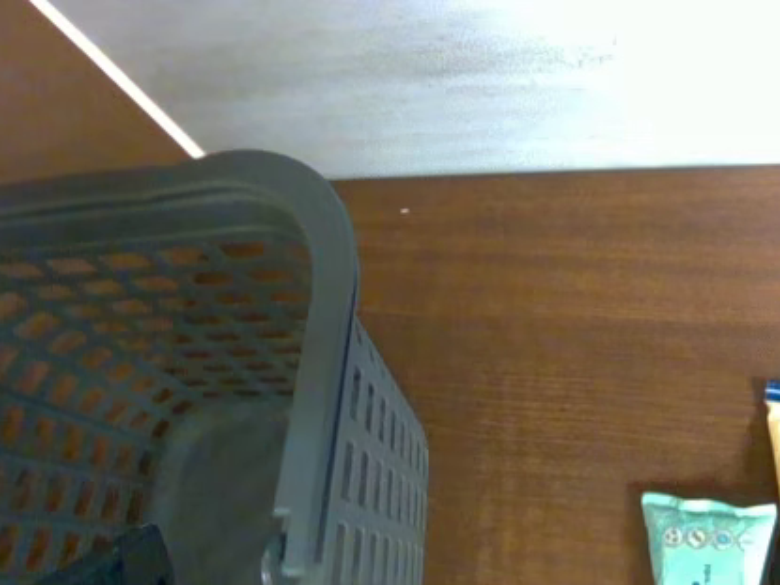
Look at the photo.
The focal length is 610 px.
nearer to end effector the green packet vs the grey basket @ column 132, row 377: the green packet
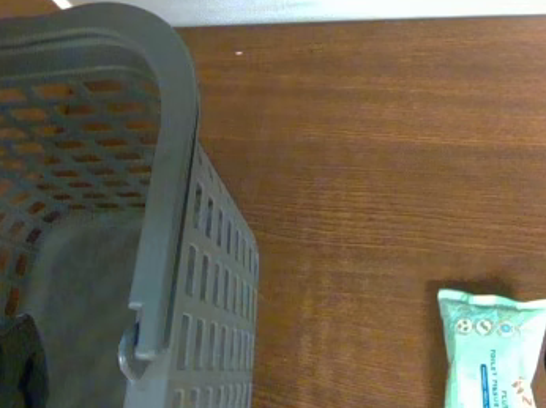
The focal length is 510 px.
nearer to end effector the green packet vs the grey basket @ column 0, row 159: the green packet
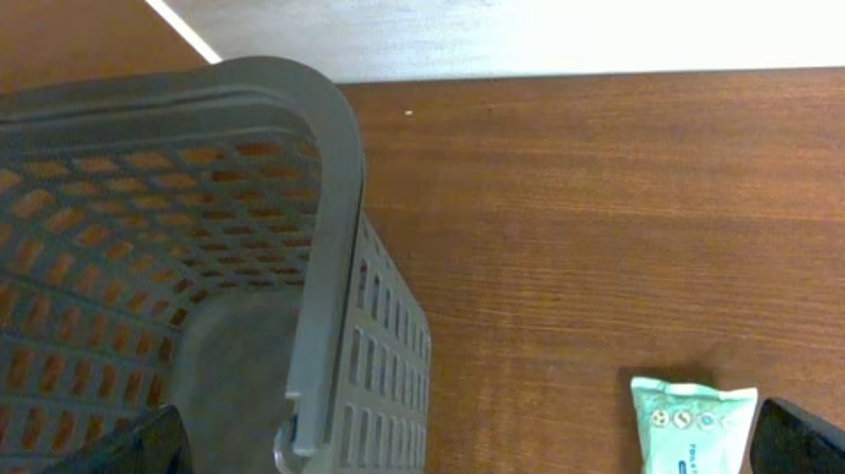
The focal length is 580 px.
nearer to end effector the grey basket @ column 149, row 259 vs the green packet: the green packet
